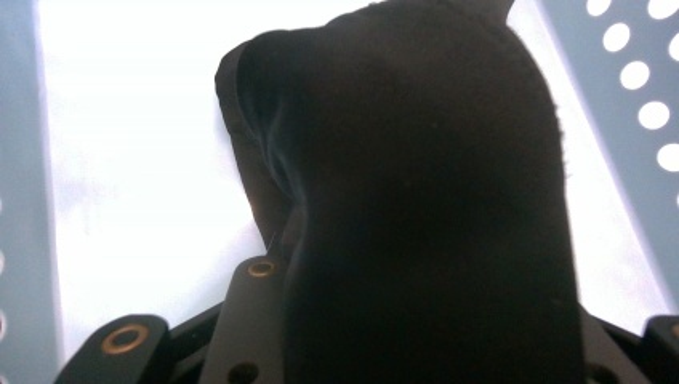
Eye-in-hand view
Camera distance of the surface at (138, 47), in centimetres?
12.1 cm or so.
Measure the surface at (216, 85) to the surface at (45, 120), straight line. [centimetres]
It's about 5.5 cm.
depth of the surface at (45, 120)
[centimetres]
Somewhere near 10.9 cm.
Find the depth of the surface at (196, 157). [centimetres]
The depth is 11.7 cm.
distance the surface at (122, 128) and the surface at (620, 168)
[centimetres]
The distance is about 18.5 cm.
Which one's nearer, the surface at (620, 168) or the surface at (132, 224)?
The nearer one is the surface at (132, 224).
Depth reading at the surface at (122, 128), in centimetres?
11.5 cm.
